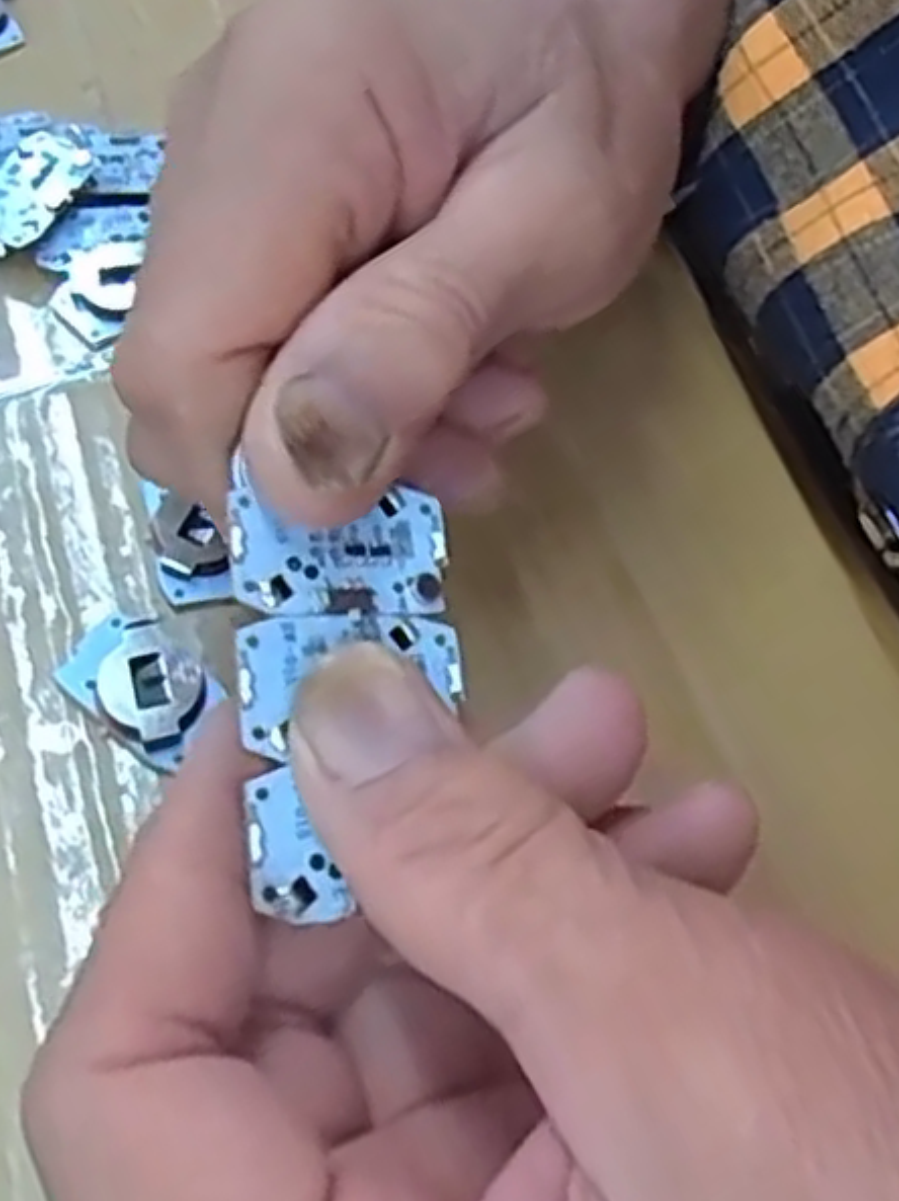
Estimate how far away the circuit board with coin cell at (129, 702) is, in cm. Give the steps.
Opposite edges: (84, 632), (196, 727)
True span ≈ 2.5 cm
Apparent span = sqrt((196 - 84)^2 + (727 - 632)^2) = 147 px
Focal length ≈ 1230 px
Depth = focal length * true span / apparent span = 1230 * 2.5 / 147 = 20.9 cm
